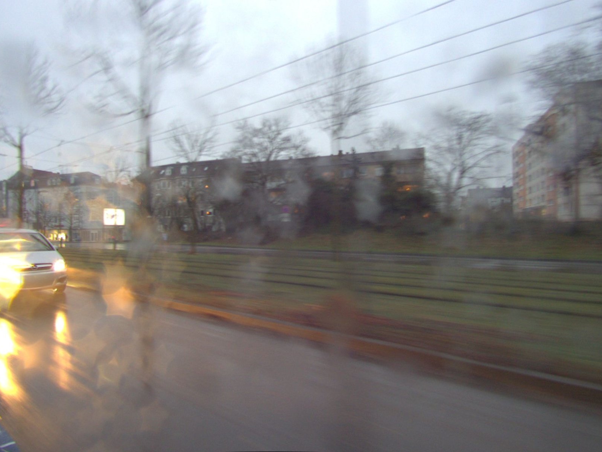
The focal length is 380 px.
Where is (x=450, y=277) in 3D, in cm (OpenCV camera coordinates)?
(437, 147, 1142)

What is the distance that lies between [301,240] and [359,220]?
518cm

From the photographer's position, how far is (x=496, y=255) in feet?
68.6

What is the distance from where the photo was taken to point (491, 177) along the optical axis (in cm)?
3532

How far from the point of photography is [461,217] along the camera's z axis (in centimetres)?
2695

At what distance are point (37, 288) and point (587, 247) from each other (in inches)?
956

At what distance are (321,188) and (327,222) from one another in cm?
377

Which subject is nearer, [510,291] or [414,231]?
[510,291]

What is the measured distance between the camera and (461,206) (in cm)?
2710

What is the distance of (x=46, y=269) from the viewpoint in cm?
909

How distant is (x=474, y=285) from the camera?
9549 mm

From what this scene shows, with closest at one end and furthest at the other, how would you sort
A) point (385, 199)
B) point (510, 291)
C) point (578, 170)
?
point (510, 291)
point (578, 170)
point (385, 199)

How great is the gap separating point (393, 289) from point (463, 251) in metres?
16.2

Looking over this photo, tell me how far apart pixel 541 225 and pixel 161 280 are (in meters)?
22.2

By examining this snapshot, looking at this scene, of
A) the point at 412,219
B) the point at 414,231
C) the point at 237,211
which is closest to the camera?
the point at 414,231

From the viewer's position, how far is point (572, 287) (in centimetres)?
927

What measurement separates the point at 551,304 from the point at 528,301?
409mm

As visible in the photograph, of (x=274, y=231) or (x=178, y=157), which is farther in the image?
(x=274, y=231)

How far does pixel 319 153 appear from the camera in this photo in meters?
36.2

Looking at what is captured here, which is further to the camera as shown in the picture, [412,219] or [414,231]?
[412,219]

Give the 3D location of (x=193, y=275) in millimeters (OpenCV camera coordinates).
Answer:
(-3464, 1563, 11858)

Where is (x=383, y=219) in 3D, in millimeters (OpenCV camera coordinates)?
(6466, -510, 30329)

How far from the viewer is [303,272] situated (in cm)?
1260
